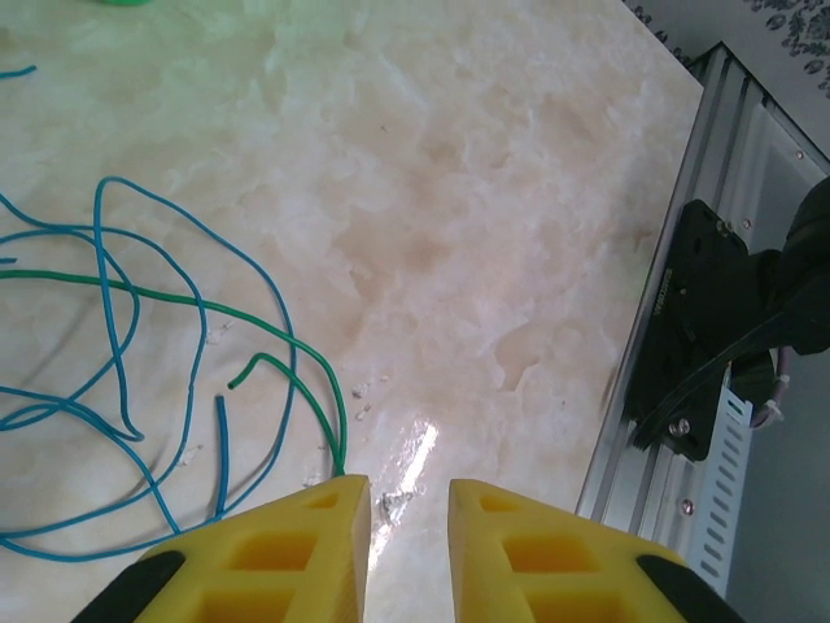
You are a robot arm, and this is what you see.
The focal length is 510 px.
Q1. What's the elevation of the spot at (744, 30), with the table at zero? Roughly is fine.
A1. 2 centimeters

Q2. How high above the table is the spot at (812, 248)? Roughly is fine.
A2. 11 centimeters

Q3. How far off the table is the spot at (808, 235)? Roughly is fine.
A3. 11 centimeters

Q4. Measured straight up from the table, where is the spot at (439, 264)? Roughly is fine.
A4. 0 centimeters

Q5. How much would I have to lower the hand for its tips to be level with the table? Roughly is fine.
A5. 14 centimeters

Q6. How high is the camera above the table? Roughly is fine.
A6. 23 centimeters

